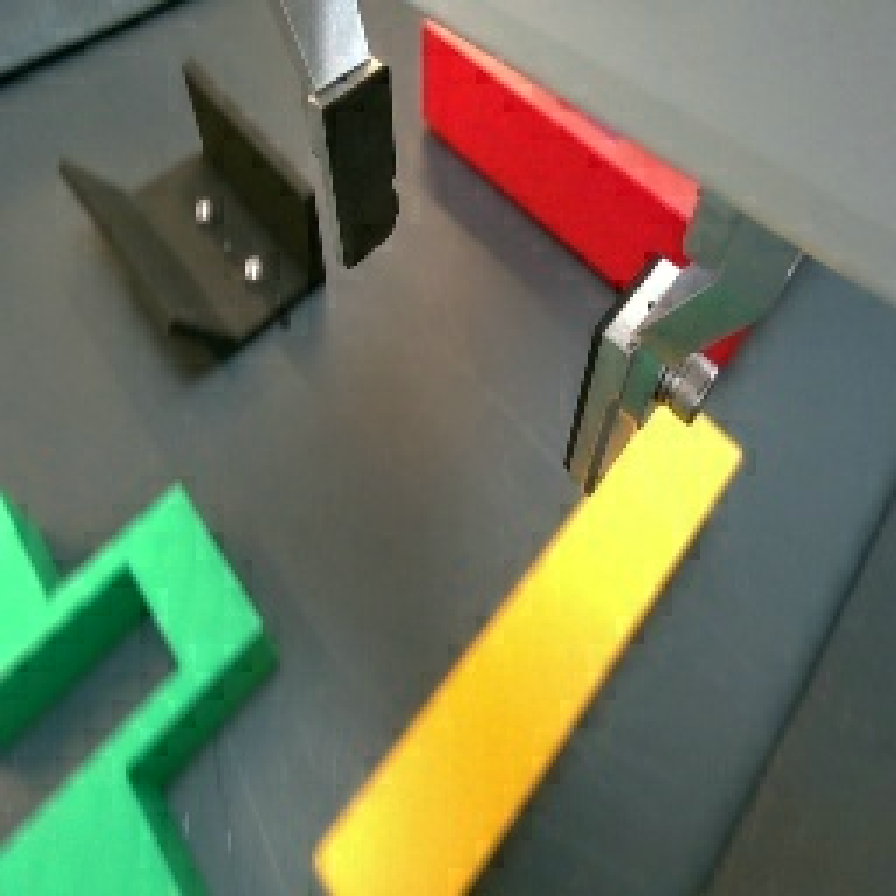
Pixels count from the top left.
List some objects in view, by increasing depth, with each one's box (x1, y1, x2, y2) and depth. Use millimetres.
yellow rectangular block: [315, 410, 742, 896], 170 mm
green plastic block: [0, 486, 273, 896], 170 mm
red rectangular block: [424, 21, 696, 290], 290 mm
black metal bracket: [63, 63, 326, 354], 314 mm

